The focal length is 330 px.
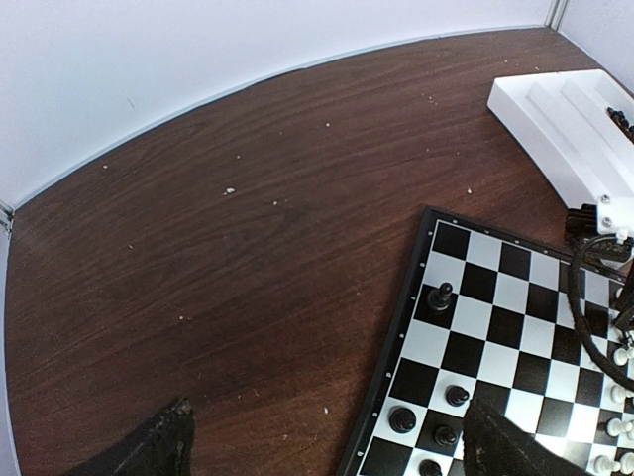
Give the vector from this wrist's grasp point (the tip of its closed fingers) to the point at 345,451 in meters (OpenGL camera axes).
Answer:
(0.013, -0.094, -0.118)

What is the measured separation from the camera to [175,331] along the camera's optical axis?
27.7 centimetres

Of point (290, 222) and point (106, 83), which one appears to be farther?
point (106, 83)

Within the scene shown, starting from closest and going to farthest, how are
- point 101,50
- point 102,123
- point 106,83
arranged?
point 101,50 < point 106,83 < point 102,123

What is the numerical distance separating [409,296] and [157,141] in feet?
1.223

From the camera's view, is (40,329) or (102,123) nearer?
(40,329)

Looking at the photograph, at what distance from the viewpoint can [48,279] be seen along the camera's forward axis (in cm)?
31.3

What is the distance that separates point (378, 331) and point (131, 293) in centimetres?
24.4

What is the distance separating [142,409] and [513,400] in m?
0.313

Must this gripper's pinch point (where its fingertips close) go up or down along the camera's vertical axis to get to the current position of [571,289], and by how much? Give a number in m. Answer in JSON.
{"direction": "up", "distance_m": 0.030}

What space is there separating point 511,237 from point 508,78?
0.230 metres

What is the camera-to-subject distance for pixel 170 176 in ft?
1.192

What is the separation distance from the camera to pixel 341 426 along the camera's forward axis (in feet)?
0.764

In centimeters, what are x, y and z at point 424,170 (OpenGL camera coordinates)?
(10.5, 8.3, -33.8)

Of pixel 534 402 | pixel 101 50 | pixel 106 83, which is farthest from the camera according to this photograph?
pixel 106 83

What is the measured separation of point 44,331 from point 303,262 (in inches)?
12.46

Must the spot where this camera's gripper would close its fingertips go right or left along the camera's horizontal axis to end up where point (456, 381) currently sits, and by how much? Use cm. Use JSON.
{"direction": "right", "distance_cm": 9.8}

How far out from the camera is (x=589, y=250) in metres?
0.176

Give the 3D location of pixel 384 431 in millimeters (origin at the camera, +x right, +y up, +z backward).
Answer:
(43, -133, -215)

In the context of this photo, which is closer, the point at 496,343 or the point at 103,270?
the point at 496,343

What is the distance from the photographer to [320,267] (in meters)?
0.296

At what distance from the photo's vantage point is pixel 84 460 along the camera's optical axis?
0.718ft

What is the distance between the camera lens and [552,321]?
23.7 cm

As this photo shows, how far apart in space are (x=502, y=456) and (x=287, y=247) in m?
0.261

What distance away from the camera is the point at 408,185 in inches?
12.96

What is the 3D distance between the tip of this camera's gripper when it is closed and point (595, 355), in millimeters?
148

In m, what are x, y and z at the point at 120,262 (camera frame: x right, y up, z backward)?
(-0.222, -0.016, -0.315)
